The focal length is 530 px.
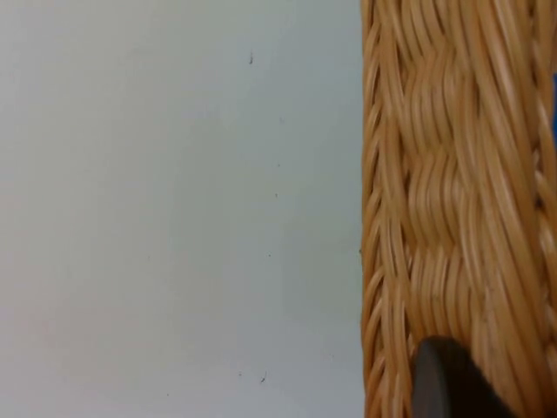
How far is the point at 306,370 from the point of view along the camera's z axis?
312 millimetres

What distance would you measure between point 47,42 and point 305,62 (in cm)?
14.9

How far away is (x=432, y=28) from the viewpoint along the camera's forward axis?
4.81 inches

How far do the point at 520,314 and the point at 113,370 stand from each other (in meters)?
0.211

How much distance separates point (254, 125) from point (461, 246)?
21.6 cm

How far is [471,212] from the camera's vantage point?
10.7 centimetres

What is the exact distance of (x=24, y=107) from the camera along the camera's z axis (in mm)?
250

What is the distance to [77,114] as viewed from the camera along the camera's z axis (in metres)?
0.261

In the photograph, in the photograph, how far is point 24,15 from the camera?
10.00 inches

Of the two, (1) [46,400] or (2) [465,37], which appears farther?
(1) [46,400]

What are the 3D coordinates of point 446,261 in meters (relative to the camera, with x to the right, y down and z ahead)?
(0.035, 0.009, 0.114)

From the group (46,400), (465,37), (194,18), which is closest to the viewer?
(465,37)

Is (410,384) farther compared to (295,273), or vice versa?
(295,273)

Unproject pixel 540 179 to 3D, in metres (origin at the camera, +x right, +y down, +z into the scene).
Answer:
(0.048, -0.007, 0.099)

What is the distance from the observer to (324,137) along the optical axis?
0.336m

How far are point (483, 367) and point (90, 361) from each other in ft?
0.669

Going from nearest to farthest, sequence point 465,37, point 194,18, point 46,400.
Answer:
point 465,37 < point 46,400 < point 194,18

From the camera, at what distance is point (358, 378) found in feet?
1.082

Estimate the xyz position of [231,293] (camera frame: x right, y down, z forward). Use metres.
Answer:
(-0.027, 0.041, 0.293)

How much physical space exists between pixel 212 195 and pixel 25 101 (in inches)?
3.97

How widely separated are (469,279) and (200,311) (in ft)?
0.649

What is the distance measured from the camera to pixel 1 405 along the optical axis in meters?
0.234
